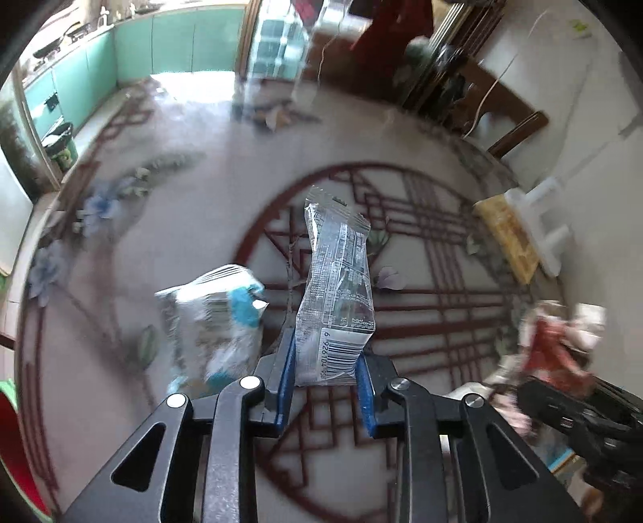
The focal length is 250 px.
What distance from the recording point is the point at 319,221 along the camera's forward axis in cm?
12.7

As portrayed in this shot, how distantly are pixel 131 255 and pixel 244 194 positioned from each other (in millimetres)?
113

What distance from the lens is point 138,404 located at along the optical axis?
0.380 feet

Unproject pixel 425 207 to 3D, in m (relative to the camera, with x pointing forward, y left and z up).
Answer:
(0.274, -0.125, 0.077)

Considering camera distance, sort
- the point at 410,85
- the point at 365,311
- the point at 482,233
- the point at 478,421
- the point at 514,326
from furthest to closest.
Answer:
the point at 410,85 > the point at 482,233 > the point at 514,326 > the point at 365,311 > the point at 478,421

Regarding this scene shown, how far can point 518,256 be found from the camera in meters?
0.299

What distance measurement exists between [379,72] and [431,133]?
1.705 feet

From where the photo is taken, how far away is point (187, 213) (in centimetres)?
18.4

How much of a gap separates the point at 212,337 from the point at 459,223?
0.306 metres

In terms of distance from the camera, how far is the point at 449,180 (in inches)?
12.78

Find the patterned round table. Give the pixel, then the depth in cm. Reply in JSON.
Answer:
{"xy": [201, 208], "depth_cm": 19.0}

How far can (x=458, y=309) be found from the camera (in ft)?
0.735

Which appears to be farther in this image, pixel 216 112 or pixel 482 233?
pixel 482 233

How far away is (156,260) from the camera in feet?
0.529

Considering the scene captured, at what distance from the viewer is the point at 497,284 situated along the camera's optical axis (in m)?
0.263

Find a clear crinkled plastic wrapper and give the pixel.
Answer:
[336,297]

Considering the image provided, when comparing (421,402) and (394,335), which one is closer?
(421,402)

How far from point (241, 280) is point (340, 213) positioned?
0.254ft

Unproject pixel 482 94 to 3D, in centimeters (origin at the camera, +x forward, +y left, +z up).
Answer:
(48.7, -48.8, 53.7)
